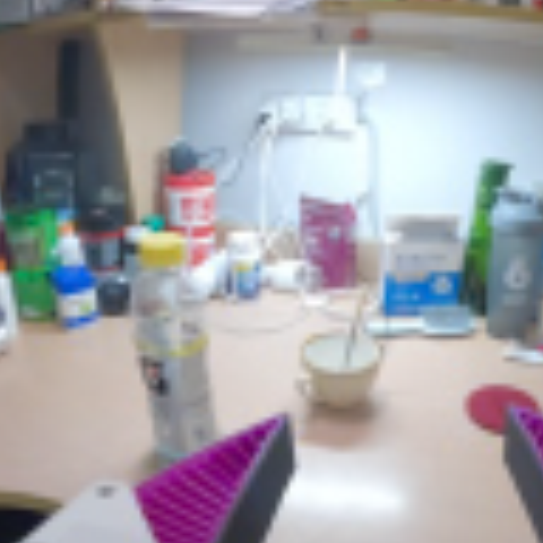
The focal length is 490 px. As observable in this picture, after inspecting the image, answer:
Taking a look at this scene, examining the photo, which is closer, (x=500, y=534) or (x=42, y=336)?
(x=500, y=534)

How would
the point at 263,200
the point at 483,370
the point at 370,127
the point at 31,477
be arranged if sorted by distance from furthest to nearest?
the point at 263,200 → the point at 370,127 → the point at 483,370 → the point at 31,477

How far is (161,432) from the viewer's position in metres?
0.47

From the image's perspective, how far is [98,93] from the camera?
112.1 cm

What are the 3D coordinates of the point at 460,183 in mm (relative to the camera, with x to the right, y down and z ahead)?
(374, -174, 924)

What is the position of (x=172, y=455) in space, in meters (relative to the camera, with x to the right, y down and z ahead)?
(-0.110, 0.187, 0.477)

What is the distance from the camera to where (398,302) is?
2.548ft

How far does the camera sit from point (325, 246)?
869 millimetres

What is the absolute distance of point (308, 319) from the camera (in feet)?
2.59

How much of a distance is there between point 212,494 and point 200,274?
73.7 cm

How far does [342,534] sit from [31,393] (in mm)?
428

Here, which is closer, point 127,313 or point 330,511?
point 330,511

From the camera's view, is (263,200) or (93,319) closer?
(93,319)

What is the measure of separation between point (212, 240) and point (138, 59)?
14.38 inches

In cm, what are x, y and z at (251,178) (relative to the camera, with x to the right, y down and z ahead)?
(-4.8, -20.1, 107.1)

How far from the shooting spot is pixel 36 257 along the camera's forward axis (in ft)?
2.37

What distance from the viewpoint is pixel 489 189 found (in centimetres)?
71.3

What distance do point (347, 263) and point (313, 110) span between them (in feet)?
1.09

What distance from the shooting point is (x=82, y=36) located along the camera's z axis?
1.00 meters

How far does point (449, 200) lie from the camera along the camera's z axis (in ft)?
3.10

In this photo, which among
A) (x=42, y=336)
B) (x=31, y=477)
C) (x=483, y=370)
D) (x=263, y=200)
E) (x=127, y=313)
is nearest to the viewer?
(x=31, y=477)

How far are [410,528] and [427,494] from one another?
0.05 meters

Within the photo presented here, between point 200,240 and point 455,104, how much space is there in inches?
21.92
